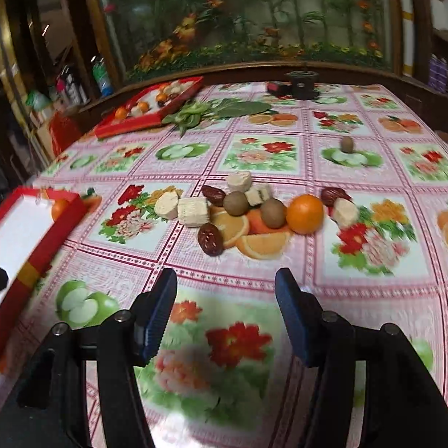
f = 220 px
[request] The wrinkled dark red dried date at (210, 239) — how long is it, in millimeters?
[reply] End to end, the wrinkled dark red dried date at (210, 239) spans about 26 mm.
